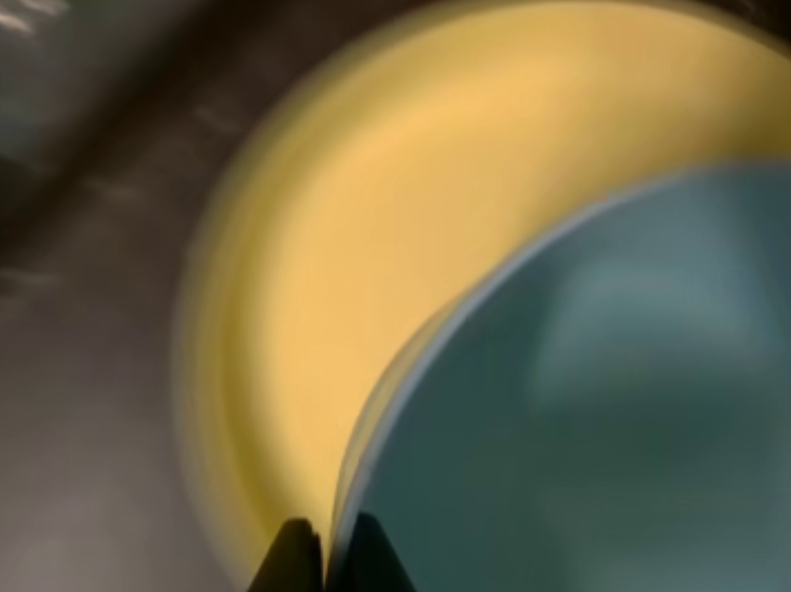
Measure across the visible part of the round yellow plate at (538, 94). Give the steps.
Real span ≈ 19.2 cm
Edge pixels: (176, 383), (768, 39)
Span in the image = √((768 − 176)² + (383 − 39)²) = 685 px
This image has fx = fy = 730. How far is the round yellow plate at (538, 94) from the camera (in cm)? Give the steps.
Depth = focal length × real span ÷ span in the image = 730 × 19.2 ÷ 685 = 20.5 cm
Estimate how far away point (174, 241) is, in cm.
21.4
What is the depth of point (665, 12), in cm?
19.7
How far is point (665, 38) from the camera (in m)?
0.20
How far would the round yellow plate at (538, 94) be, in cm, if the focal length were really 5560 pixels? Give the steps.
Depth = focal length × real span ÷ span in the image = 5560 × 19.2 ÷ 685 = 155.8 cm
